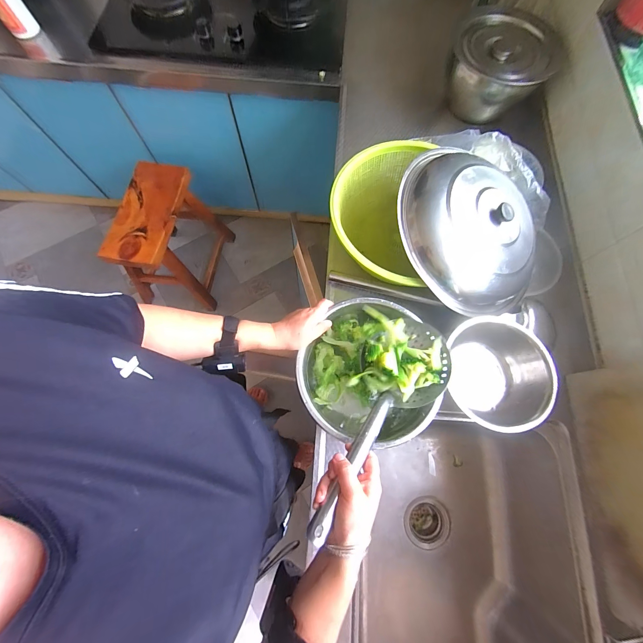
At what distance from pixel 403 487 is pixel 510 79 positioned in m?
0.999

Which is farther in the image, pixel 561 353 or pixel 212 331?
pixel 561 353

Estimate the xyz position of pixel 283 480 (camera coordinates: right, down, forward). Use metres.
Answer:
(-0.060, 0.251, 0.458)

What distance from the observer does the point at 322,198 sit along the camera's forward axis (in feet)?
4.445

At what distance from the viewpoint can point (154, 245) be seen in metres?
1.018

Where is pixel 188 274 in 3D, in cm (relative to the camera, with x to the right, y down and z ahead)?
(-56.6, -20.0, 124.2)

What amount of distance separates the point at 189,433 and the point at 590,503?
0.710 metres

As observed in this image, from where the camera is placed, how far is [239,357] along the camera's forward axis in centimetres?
49.2

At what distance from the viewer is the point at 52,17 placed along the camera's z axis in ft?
3.251

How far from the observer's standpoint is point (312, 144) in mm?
1093

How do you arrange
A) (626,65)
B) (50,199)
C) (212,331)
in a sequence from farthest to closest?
1. (50,199)
2. (626,65)
3. (212,331)

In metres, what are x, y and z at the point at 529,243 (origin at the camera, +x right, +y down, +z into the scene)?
(0.405, -0.151, 0.567)

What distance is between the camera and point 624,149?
23.68 inches

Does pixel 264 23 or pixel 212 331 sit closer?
pixel 212 331

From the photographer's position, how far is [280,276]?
1510 millimetres

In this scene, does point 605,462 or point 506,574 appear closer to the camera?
point 605,462

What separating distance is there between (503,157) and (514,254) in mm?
256

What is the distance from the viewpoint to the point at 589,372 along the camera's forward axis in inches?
21.66

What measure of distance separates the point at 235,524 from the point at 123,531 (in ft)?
0.264

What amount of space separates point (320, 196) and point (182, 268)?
689 millimetres

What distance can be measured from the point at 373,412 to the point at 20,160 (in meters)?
1.791

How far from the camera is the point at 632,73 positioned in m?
0.549

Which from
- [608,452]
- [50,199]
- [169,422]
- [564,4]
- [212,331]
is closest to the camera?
[169,422]
